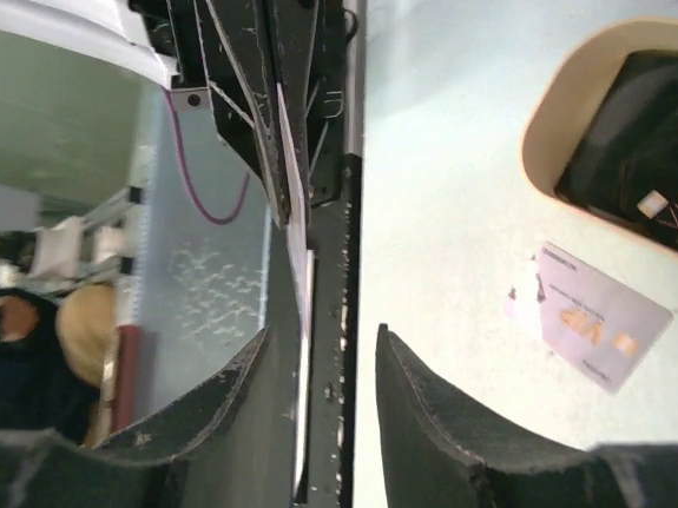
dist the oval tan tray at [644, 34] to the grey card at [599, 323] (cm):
15.6
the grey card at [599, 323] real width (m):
0.053
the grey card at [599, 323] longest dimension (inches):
3.3
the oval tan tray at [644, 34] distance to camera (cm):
26.4
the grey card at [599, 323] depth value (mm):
290
